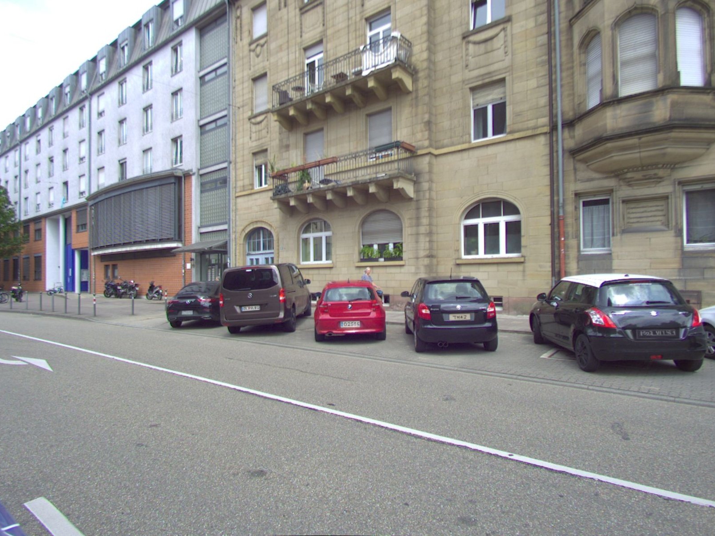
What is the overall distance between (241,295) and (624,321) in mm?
8342

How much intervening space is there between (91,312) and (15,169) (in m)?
37.8

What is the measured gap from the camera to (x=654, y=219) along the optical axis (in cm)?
1203

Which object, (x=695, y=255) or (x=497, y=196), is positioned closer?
(x=695, y=255)

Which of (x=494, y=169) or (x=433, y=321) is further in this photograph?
(x=494, y=169)

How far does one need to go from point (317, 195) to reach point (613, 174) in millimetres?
9806

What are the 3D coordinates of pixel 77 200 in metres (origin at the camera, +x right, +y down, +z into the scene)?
(-23.20, -5.39, 35.35)

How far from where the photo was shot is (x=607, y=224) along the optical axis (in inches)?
504

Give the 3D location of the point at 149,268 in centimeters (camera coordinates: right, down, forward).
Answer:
(-1334, 1, 2777)

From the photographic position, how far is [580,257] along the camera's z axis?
1289 cm

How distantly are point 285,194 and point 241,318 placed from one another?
26.1ft

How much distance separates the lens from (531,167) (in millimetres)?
13684

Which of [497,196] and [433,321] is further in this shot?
[497,196]

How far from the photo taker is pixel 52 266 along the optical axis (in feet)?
133

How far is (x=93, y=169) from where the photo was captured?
33.5 meters

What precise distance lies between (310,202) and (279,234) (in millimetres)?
3274

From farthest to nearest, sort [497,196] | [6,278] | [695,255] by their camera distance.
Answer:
[6,278], [497,196], [695,255]

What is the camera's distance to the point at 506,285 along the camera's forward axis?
14.1 metres

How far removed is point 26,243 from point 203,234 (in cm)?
2691

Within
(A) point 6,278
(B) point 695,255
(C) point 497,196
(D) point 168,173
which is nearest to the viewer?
(B) point 695,255

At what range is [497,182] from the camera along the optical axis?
14.3 metres

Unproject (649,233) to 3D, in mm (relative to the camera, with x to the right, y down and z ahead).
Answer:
(7451, -863, 11934)

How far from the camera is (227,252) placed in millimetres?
22706
